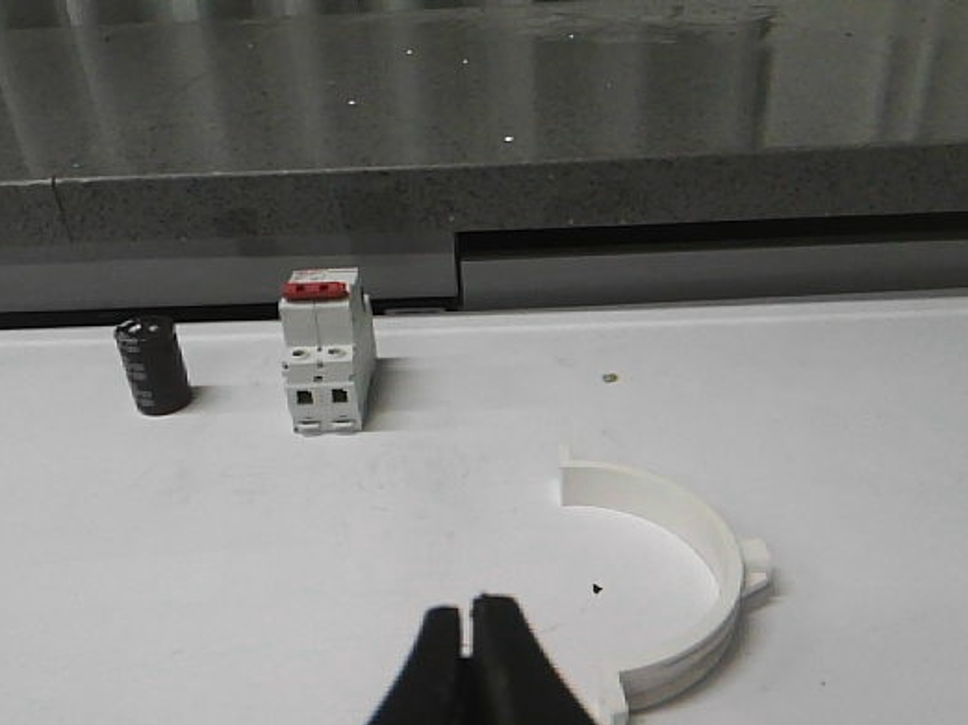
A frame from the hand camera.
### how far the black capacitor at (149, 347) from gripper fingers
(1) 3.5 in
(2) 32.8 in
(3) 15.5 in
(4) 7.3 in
(3)

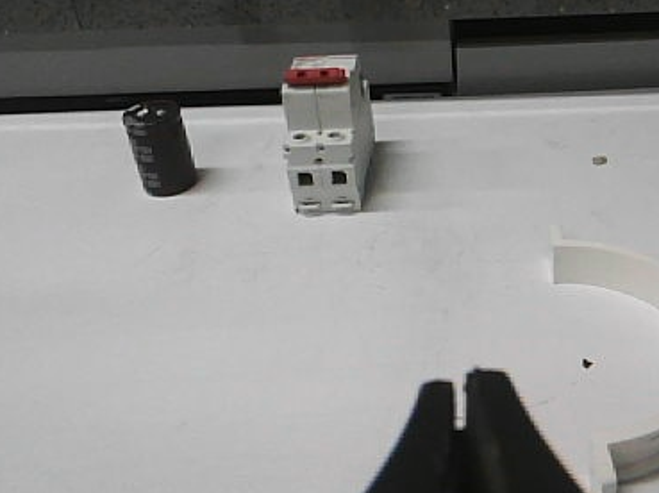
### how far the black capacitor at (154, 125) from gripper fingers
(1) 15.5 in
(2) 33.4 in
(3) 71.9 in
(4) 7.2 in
(1)

